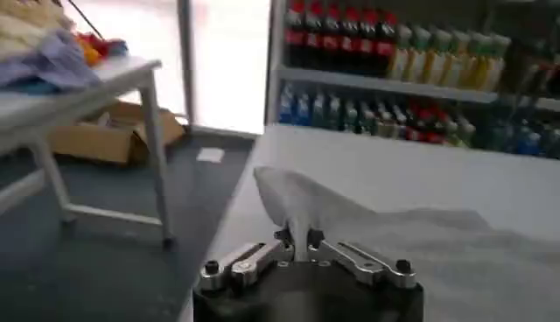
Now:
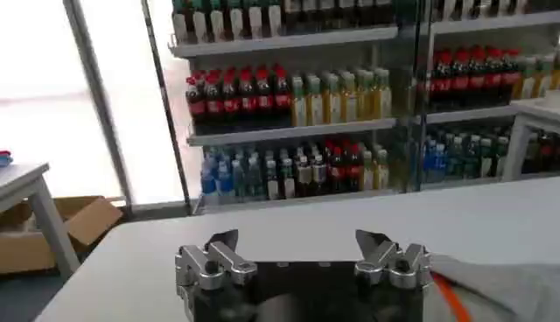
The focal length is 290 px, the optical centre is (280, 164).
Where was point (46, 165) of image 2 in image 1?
[158, 62]
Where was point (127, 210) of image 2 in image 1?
[188, 129]
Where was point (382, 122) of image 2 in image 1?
[482, 95]
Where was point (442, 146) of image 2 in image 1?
[536, 135]
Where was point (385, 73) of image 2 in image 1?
[505, 42]
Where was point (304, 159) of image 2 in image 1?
[386, 115]
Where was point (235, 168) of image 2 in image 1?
[316, 108]
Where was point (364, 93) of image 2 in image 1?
[473, 59]
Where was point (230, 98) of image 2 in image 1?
[332, 34]
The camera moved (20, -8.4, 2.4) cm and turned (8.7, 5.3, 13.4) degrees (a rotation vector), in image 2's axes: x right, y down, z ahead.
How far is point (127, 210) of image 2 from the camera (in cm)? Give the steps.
In image 1: (188, 129)
Lens distortion: small
Without the rotation = (188, 129) rotated by (-8.7, -5.3, -13.4) degrees = (157, 199)
Shift in x = 157 - 127 = 30 px
Pixels from centre = 157 - 280 = -123 px
Depth = (focal length × move right - pixels from centre × move ahead) / shift = (290 × 20 - (-123) × 2.4) / 30 = (5800 - (-295.2)) / 30 = 6095.2 / 30 = 203.2 cm
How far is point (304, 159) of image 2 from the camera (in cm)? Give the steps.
In image 1: (386, 115)
Lens distortion: small
Without the rotation = (386, 115) rotated by (-8.7, -5.3, -13.4) degrees = (347, 141)
Shift in x = 347 - 304 = 43 px
Pixels from centre = 347 - 280 = 67 px
Depth = (focal length × move right - pixels from centre × move ahead) / shift = (290 × 20 - 67 × 2.4) / 43 = (5800 - 160.8) / 43 = 5639.2 / 43 = 131.1 cm
